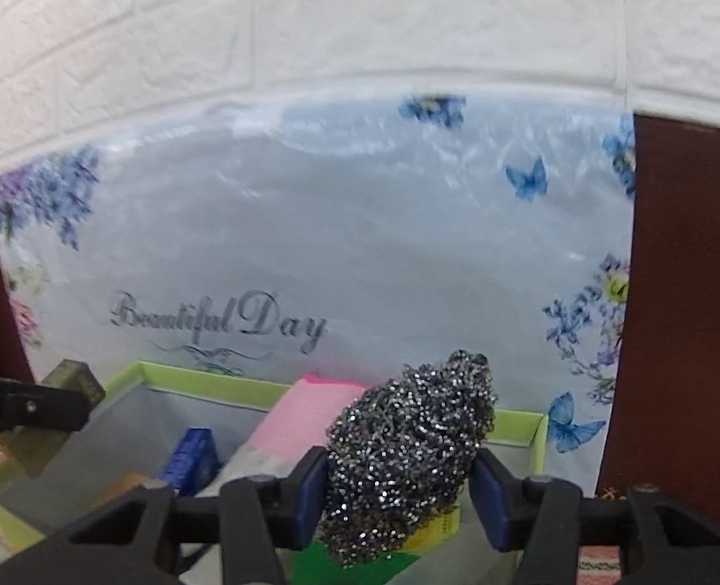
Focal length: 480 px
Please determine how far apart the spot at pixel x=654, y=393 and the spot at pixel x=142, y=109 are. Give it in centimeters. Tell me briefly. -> Close to 35.9 centimeters.
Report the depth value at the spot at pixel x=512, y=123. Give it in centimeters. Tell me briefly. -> The spot at pixel x=512, y=123 sits about 20.2 centimeters away.
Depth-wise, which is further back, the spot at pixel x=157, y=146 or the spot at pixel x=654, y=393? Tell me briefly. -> The spot at pixel x=157, y=146 is further away.
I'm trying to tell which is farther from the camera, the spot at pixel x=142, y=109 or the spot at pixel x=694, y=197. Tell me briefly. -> My answer is the spot at pixel x=142, y=109.
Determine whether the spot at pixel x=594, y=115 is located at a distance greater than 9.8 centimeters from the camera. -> yes
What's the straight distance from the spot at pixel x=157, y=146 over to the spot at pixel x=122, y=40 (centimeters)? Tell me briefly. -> The distance is about 10.5 centimeters.
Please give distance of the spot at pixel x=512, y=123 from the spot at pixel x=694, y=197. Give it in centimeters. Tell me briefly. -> Close to 9.2 centimeters.
